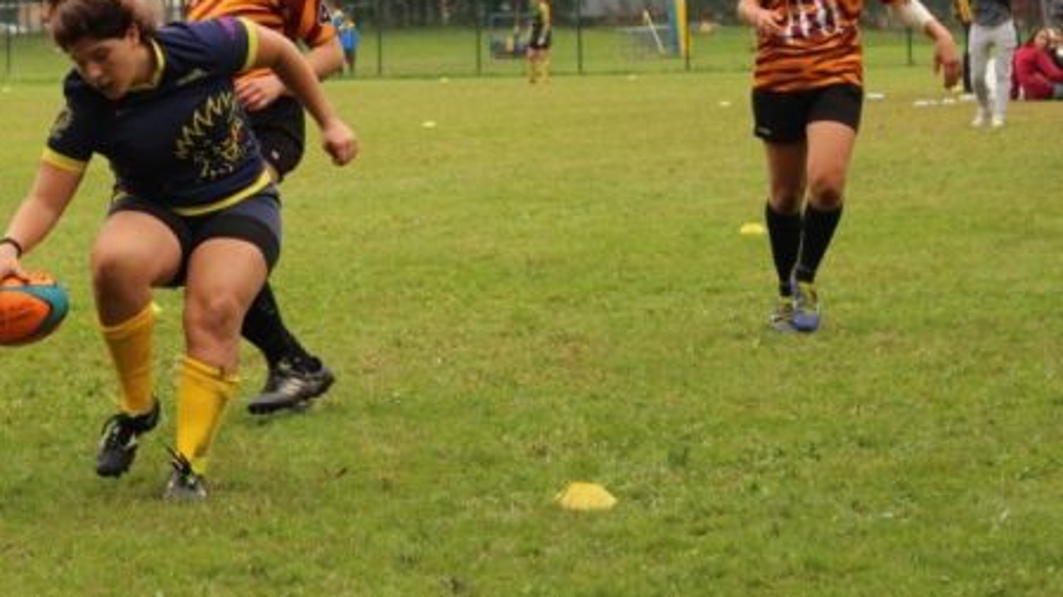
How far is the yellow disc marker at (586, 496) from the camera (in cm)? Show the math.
Edge pixels: (556, 495), (617, 498)
True size parallel to the image plane ≈ 16.7 cm
Size in the image = √((617 - 556)² + (498 - 495)²) = 61 px
Focal length ≈ 1960 px
Distance from the camera = focal length × true size / size in the image = 1960 × 16.7 / 61 = 536.6 cm
